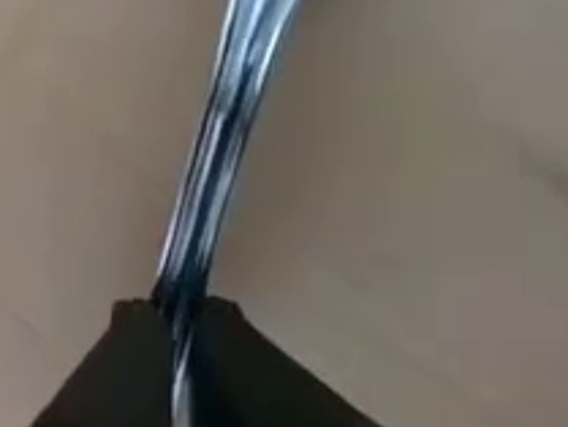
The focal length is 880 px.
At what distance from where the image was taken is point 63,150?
9.8 cm

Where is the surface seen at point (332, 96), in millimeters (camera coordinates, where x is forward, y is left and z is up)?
(96, -5, 13)

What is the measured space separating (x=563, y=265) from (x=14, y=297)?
0.064 m

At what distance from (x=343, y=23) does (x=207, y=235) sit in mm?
28

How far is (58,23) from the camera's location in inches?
3.60

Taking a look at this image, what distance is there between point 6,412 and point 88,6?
0.056 meters

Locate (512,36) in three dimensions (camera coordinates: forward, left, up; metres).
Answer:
(0.095, -0.022, 0.018)

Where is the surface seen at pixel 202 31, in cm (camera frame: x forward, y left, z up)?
(9.3, 0.9, 1.9)

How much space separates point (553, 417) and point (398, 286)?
0.086ft

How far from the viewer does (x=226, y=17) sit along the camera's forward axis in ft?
0.301

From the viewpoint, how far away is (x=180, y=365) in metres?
0.098

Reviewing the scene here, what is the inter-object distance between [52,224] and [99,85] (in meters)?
0.018

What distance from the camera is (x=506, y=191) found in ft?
0.335

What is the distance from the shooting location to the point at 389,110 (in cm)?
9.7

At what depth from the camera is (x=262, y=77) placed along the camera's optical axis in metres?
0.094

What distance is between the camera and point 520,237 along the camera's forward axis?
0.344 ft

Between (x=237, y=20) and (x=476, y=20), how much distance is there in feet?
0.078

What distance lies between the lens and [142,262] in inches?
4.11
